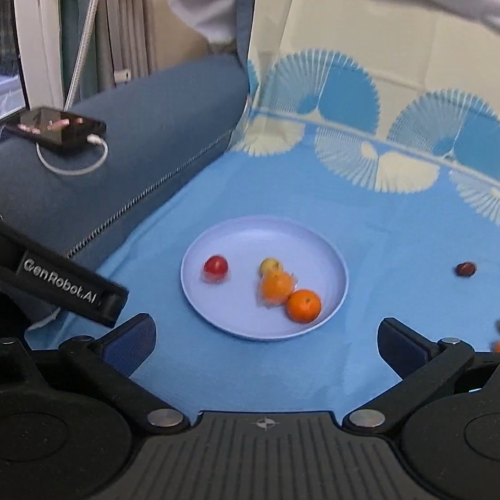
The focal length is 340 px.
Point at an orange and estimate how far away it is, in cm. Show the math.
Pixel: (304, 304)
Opposite edges: (285, 306), (321, 306)
Size in pixels = 321 - 285 = 36 px
Actual size ≈ 3.9 cm
Distance from the camera = focal length · actual size / size in pixels = 340 · 3.9 / 36 = 36.8 cm
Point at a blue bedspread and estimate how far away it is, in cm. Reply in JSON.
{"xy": [401, 244], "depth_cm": 48.9}
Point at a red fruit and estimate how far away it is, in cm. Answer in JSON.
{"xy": [215, 266], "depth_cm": 39.8}
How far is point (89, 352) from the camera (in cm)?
8.0
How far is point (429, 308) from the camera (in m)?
0.395
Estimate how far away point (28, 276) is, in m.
0.110
